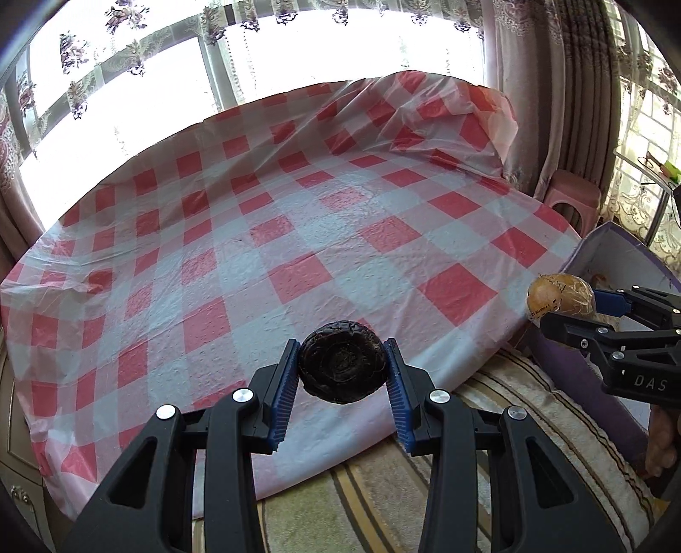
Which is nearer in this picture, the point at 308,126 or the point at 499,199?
the point at 499,199

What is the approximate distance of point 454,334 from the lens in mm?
195

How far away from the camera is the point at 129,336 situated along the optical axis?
0.827 ft

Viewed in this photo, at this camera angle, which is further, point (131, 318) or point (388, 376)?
point (131, 318)

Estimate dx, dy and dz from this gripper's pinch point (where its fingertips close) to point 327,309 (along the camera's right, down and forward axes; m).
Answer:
(-0.013, -0.010, 0.105)

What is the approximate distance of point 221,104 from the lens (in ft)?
1.737

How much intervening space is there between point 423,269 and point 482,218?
12.9cm

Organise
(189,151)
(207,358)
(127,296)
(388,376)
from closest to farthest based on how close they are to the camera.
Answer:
(388,376)
(207,358)
(127,296)
(189,151)

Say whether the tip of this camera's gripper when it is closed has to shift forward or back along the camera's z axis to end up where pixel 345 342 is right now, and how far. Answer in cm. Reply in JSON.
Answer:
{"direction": "back", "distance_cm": 1.9}

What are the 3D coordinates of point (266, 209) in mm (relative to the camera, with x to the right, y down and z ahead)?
(-121, -117, 397)

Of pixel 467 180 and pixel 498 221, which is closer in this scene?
pixel 498 221

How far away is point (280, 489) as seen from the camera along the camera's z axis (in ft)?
0.431

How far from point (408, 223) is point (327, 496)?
289mm

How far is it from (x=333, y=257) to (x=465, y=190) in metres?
0.233

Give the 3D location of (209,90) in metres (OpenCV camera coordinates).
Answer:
(-0.369, -0.535, 0.514)

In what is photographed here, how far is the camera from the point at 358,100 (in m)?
0.471

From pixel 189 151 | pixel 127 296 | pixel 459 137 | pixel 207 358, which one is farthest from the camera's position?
pixel 189 151

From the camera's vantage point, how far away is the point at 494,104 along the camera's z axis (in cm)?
31.8

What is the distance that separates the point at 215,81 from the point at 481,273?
29.05 inches

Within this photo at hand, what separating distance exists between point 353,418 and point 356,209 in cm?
26.5

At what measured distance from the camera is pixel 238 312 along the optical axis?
0.824 ft

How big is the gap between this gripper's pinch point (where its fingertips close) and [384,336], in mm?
84

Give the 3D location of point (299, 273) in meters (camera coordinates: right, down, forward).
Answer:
(-0.044, -0.009, 0.274)

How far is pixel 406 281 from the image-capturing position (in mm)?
243

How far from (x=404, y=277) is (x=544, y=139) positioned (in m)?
1.089

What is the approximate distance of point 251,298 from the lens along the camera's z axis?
262mm

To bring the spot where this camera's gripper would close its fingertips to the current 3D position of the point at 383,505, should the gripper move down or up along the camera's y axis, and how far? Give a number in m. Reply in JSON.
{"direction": "down", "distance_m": 0.099}
